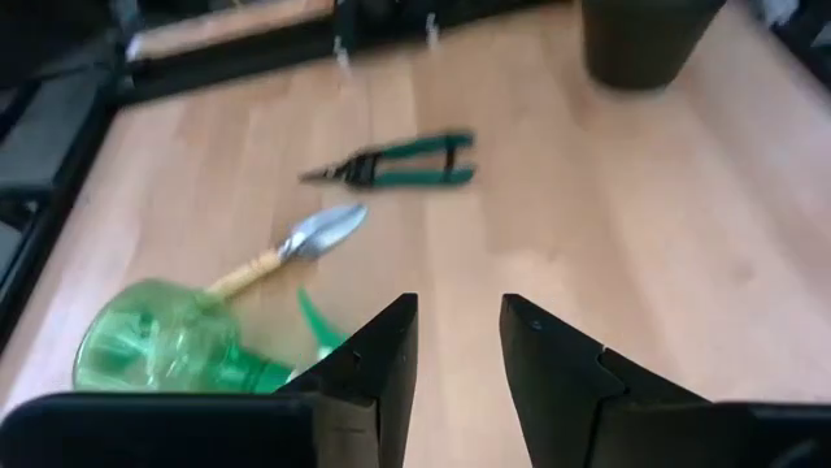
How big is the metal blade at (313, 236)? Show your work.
Actual span ≈ 8.0 cm
Edges: (283, 257), (361, 204)
Span in the image = √((361 − 283)² + (257 − 204)²) = 94 px
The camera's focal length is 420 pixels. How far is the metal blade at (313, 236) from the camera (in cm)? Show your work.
Distance from the camera = focal length × actual span / span in the image = 420 × 8.0 / 94 = 35.7 cm
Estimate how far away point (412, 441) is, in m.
0.262
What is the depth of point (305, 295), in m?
0.331
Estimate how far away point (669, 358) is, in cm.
25.7
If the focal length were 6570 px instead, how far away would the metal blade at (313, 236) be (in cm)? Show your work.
Distance from the camera = focal length × actual span / span in the image = 6570 × 8.0 / 94 = 559.1 cm
